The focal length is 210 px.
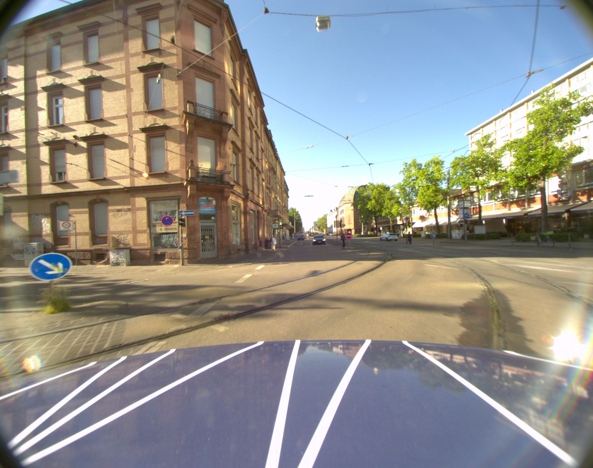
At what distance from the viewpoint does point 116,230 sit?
1344 centimetres

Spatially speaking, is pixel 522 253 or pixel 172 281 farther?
pixel 522 253

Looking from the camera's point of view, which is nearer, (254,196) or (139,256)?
(139,256)

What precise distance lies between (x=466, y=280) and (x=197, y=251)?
14436 mm

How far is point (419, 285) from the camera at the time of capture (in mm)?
9162

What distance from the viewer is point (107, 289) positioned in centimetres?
811

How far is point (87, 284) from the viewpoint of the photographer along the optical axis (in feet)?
30.8

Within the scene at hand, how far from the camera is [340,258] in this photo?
22.5 meters

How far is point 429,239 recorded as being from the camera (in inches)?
1718

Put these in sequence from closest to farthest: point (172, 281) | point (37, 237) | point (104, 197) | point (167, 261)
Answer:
point (172, 281) → point (167, 261) → point (104, 197) → point (37, 237)

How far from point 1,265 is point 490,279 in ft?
102

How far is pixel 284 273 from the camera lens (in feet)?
30.4

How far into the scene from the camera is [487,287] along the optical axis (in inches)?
328

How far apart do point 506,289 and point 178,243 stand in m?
16.0

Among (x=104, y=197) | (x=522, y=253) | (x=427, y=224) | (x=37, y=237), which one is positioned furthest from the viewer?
(x=427, y=224)

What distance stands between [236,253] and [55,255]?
12321 millimetres

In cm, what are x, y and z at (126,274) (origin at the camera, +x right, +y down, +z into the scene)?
(-968, 214, 1174)

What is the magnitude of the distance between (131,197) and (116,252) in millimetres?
3725

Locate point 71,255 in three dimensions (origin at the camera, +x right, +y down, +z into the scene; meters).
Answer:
(-15.18, 1.29, 14.00)

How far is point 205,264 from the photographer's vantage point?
13.0 m

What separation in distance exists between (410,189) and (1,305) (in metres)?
57.1

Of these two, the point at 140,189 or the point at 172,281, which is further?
the point at 140,189

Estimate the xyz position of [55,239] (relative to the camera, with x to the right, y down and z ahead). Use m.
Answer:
(-16.80, 0.23, 14.41)
